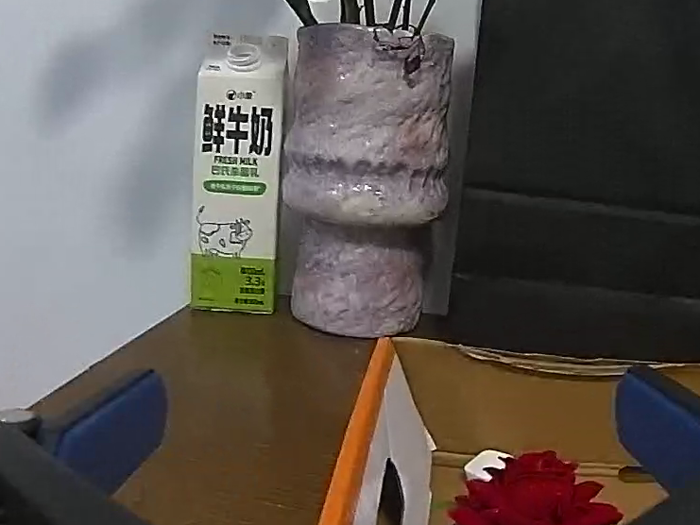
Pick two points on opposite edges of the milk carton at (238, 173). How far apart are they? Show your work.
Actual size ~ 7.3 cm
Opposite edges: (194, 171), (280, 176)
Apparent size = sqrt((280 - 194)**2 + (176 - 171)**2) = 86 px
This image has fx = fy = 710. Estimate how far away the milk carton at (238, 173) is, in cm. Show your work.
Depth = focal length * actual size / apparent size = 710 * 7.3 / 86 = 60.3 cm
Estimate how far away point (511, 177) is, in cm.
51.8
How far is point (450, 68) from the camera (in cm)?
55.3
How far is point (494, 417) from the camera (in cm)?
35.6
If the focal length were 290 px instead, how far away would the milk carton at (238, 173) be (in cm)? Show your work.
Depth = focal length * actual size / apparent size = 290 * 7.3 / 86 = 24.6 cm
